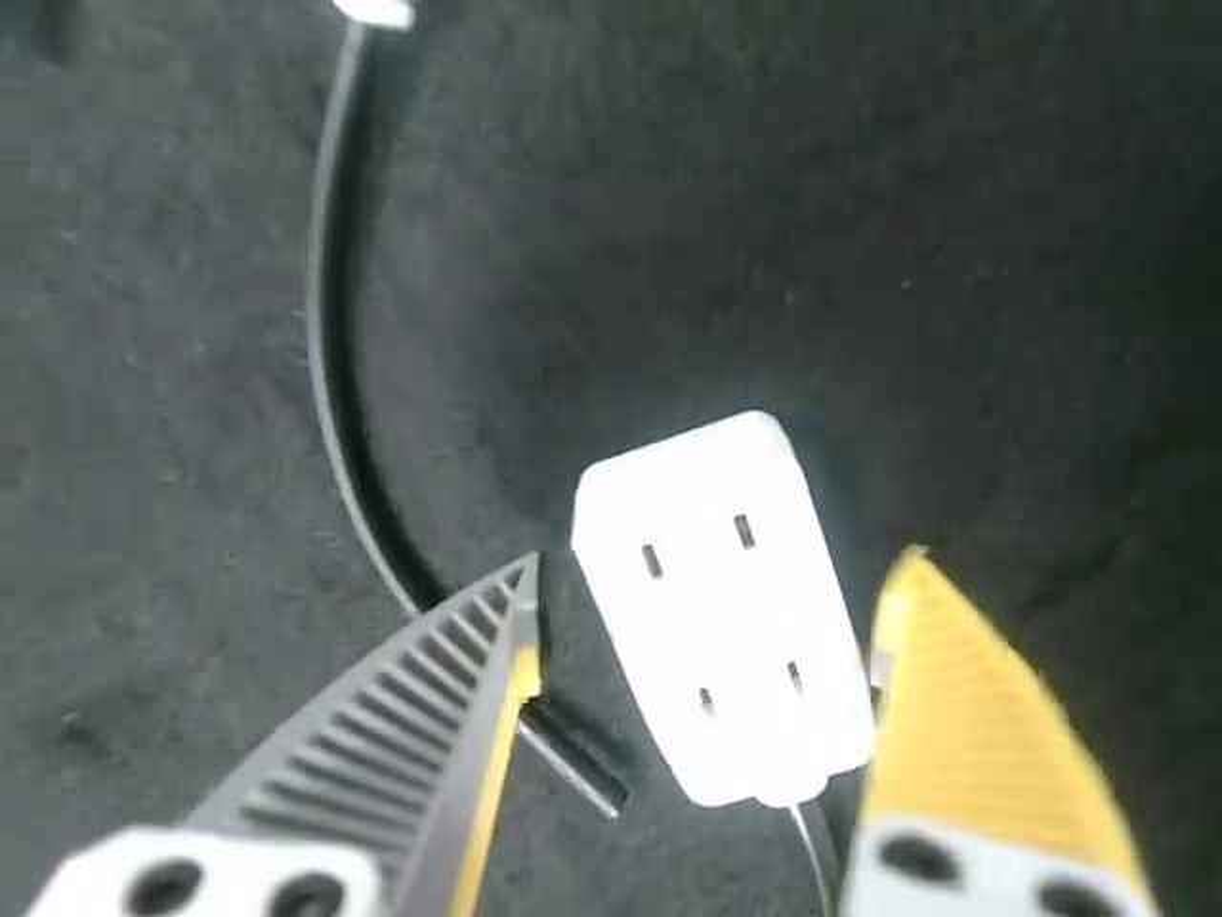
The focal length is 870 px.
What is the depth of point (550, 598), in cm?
13.3
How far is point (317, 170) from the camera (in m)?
0.114
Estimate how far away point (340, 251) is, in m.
0.117
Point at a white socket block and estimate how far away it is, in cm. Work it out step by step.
Position in the image: (724, 612)
Opposite edges: (663, 441), (790, 806)
Span in the image = sqrt((790 - 663)^2 + (806 - 441)^2) = 386 px
True span ≈ 5.5 cm
Depth = focal length * true span / span in the image = 870 * 5.5 / 386 = 12.4 cm
